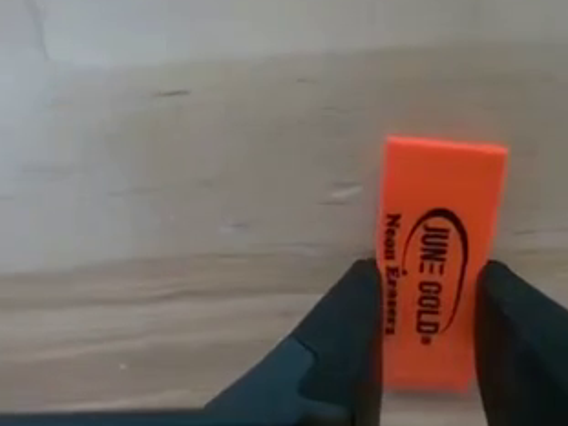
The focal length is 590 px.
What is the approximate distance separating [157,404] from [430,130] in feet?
0.24

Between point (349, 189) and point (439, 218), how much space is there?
16mm

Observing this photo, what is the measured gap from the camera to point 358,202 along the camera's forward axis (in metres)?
0.10

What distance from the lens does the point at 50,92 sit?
0.10 m

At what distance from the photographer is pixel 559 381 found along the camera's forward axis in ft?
0.20

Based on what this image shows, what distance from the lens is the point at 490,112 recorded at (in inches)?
3.63

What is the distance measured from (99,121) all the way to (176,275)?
3.0cm

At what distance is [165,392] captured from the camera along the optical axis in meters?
0.12

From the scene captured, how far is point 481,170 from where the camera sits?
91 millimetres

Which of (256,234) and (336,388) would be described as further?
(256,234)

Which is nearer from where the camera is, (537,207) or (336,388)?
(336,388)

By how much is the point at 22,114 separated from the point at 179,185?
28 millimetres

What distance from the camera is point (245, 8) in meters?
0.09

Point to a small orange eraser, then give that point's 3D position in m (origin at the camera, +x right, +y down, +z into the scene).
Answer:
(441, 251), at (0.026, 0.006, 0.096)

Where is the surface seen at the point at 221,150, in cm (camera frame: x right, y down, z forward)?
(-1.0, -1.1, 10.2)

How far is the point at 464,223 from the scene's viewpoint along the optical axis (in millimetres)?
94

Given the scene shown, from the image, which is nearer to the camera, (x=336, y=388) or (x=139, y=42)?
(x=336, y=388)

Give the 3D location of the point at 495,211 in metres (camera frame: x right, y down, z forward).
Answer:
(0.035, 0.000, 0.093)
